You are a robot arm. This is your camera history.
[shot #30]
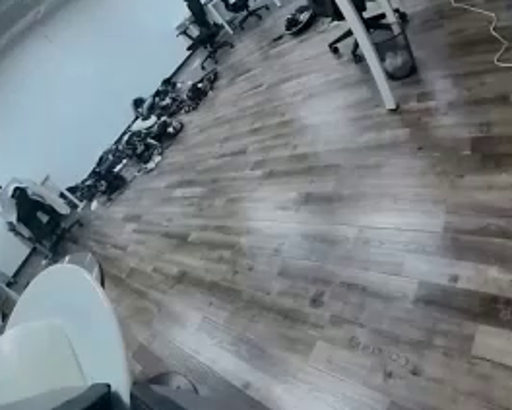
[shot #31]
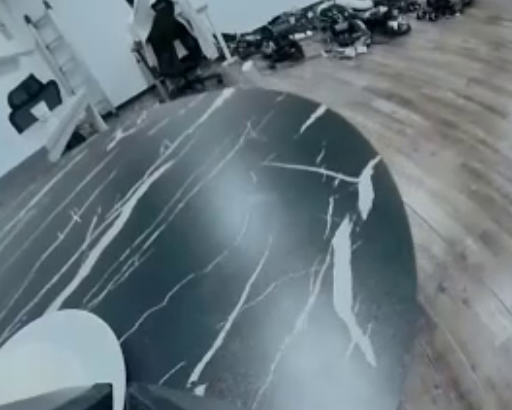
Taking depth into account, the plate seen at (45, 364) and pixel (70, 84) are 14.1 feet apart.
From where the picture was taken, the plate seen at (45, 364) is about 0.5 feet away.
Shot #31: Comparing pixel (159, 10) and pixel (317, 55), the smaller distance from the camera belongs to pixel (159, 10).
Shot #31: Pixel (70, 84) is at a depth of 10.9 feet.
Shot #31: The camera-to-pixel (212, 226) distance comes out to 0.8 feet.
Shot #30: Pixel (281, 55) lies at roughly 10.2 feet from the camera.
